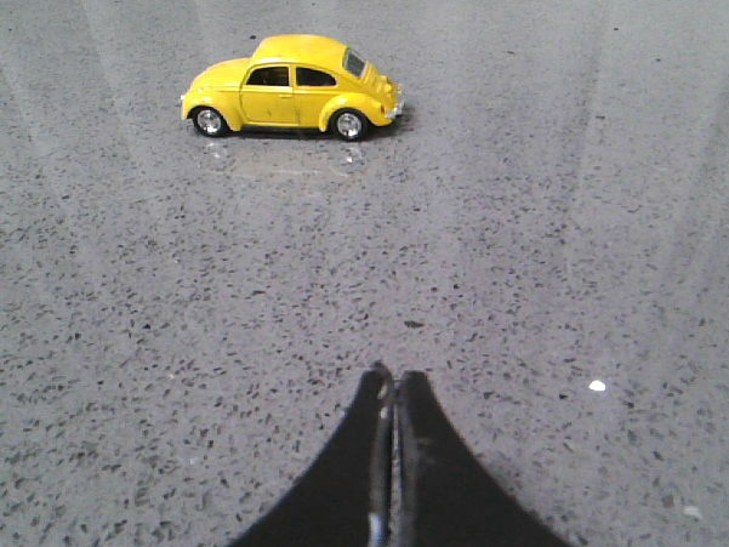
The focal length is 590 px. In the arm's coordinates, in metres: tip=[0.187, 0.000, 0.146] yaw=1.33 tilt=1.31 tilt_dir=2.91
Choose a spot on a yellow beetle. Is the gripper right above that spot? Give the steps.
Yellow beetle: pixel (300, 80)
Where the gripper would land: (403, 521)
Gap right in the image: about -0.040 m
Gap up in the image: about 0.202 m
Image right, in the arm's axes = (cos(yaw), sin(yaw)) = (cos(1.33), sin(1.33)) = (0.238, 0.971)
Image up, in the arm's axes = (-sin(yaw), cos(yaw)) = (-0.971, 0.238)
Move = gap right * image right + gap up * image up = -0.040 * (0.238, 0.971) + 0.202 * (-0.971, 0.238) = (-0.206, 0.009) m
Target = tip + move = (0.187, 0.000) + (-0.206, 0.009) = (-0.019, 0.009) m
Distance to move = sqrt((-0.206)^2 + 0.009^2) = 0.206 m
Lined up (within 0.02 m)? 0.206 >= 0.02, so no
